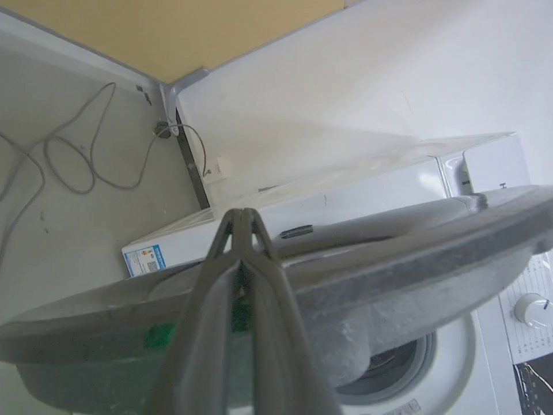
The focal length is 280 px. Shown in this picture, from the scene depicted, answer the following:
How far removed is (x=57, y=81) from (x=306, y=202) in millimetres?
679

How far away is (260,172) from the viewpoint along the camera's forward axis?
1.101 meters

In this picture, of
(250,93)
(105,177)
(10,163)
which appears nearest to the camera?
(10,163)

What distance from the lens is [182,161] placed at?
108.5 centimetres

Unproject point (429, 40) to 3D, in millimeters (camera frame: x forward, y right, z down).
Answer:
(885, 472, -516)

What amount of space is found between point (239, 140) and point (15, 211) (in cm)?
77.0

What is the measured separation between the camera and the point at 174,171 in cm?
101.0

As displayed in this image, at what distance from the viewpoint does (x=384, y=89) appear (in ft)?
3.111

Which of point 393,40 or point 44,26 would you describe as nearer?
point 44,26

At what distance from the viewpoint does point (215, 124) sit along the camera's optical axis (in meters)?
1.124

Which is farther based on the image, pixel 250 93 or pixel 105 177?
pixel 250 93

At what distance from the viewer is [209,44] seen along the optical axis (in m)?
0.807

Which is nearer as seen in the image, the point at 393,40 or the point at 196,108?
the point at 393,40

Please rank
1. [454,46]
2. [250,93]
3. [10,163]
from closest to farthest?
[10,163] → [454,46] → [250,93]

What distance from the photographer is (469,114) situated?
88.5cm

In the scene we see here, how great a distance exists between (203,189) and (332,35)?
749 mm

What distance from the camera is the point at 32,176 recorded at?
0.521 meters

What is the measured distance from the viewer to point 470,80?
0.872 meters

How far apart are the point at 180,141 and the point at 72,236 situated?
0.630 m

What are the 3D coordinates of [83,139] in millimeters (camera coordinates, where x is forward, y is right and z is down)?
(665, -492, -175)

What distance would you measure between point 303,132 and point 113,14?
2.208ft

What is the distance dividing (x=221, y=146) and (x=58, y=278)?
754 mm

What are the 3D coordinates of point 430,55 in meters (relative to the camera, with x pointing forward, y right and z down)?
(0.890, 0.475, -0.472)
